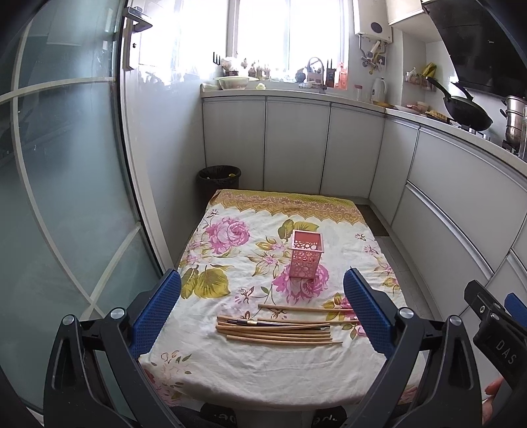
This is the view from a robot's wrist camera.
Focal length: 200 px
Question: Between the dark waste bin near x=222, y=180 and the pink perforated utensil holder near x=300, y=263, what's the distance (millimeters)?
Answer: About 738 millimeters.

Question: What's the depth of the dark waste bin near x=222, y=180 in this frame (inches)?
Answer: About 42.4 inches.

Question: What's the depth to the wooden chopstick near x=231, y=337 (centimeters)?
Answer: About 35.4 centimeters.

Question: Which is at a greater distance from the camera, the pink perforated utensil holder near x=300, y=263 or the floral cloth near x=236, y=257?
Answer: The floral cloth.

